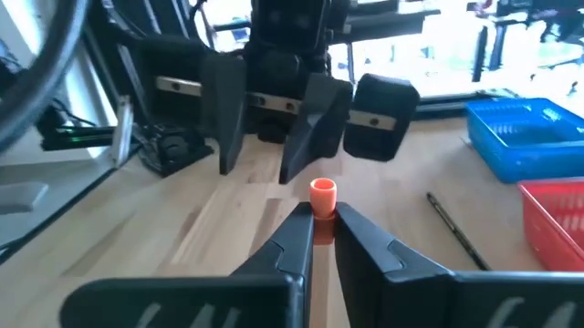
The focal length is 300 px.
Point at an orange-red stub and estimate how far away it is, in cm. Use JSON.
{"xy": [323, 186], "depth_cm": 10.3}
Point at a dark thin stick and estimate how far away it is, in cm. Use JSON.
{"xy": [477, 259], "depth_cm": 26.5}
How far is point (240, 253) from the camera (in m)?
0.316
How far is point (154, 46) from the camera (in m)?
0.199
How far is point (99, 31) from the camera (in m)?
0.514
